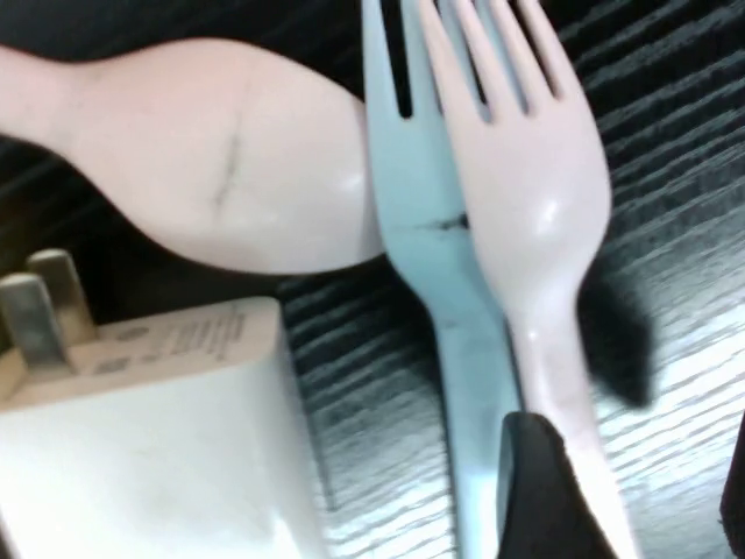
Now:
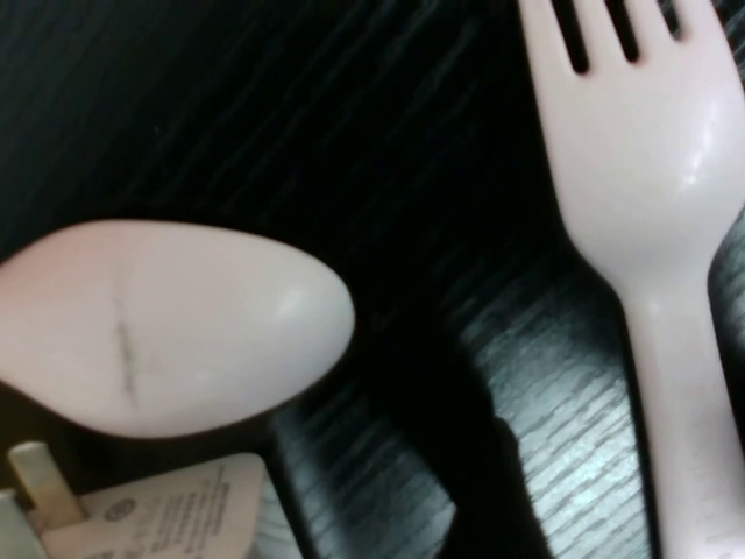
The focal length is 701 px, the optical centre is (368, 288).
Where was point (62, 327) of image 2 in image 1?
[179, 125]
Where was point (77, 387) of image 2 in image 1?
[170, 186]
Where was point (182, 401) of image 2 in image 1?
[259, 228]
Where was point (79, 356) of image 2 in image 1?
[185, 157]
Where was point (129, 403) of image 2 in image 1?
[212, 215]
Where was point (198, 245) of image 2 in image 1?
[323, 91]
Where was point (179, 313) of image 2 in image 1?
[289, 145]
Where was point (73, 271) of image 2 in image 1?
[208, 78]
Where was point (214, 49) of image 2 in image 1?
out of view
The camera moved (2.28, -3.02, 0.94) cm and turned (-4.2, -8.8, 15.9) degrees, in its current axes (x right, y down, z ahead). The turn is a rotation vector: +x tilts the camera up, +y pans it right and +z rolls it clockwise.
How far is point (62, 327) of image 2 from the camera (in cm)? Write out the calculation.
Same point in image 1: (179, 125)
Lens distortion: small
Corrected for the turn = (179, 125) rotated by (4.2, 8.8, -15.9) degrees = (244, 120)
Disparity in y = 120 − 327 = -207 px
Pixels from centre = 120 − 288 = -168 px
Depth = (focal length × move down − pixels from centre × move ahead) / disparity = (701 × (-3.02) − (-168) × 0.94) / (-207) = (-2117.02 − (-157.92)) / (-207) = -1959.1 / (-207) = 9.5 cm
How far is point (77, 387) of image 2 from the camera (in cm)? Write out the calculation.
Same point in image 1: (170, 186)
Lens distortion: small
Corrected for the turn = (170, 186) rotated by (4.2, 8.8, -15.9) degrees = (253, 180)
Disparity in y = 180 − 387 = -207 px
Pixels from centre = 180 − 288 = -108 px
Depth = (focal length × move down − pixels from centre × move ahead) / disparity = (701 × (-3.02) − (-108) × 0.94) / (-207) = (-2117.02 − (-101.52)) / (-207) = -2015.5 / (-207) = 9.7 cm
